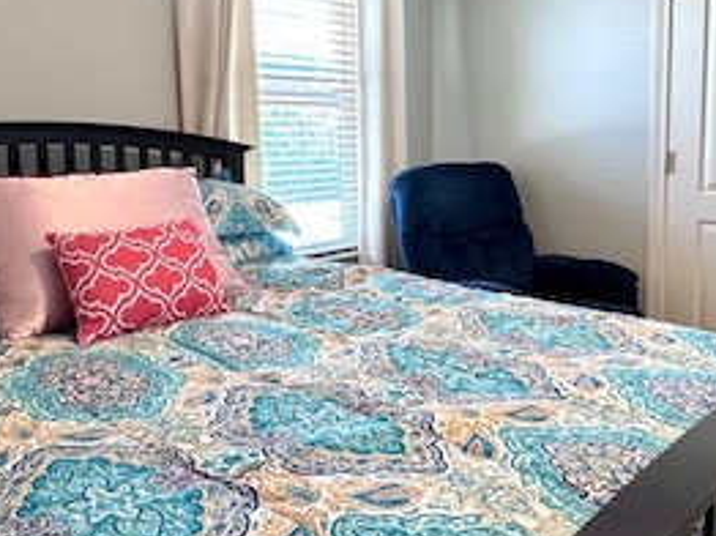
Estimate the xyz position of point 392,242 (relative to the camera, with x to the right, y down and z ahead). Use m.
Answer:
(0.17, -0.14, 3.37)

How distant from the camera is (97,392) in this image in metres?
1.31

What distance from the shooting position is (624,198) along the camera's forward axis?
3.12 m

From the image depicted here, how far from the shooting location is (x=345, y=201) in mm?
3342

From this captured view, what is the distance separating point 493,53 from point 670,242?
48.9 inches

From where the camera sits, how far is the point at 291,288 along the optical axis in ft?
6.79

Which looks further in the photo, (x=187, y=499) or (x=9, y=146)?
(x=9, y=146)

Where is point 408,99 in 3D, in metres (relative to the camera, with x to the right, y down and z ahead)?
(0.26, -0.88, 3.59)

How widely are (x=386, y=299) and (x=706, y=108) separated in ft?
5.70

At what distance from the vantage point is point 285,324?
5.67ft

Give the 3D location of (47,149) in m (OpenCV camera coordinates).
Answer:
(-1.02, -0.40, 2.36)

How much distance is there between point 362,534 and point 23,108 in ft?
6.64

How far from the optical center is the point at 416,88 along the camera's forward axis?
364cm

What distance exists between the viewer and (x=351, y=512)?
34.7 inches

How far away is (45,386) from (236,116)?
1616 mm

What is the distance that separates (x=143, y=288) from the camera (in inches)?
67.2

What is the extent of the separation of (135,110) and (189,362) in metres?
1.44

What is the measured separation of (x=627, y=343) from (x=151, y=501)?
1.02 m

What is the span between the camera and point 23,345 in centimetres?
158

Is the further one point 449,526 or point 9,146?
point 9,146
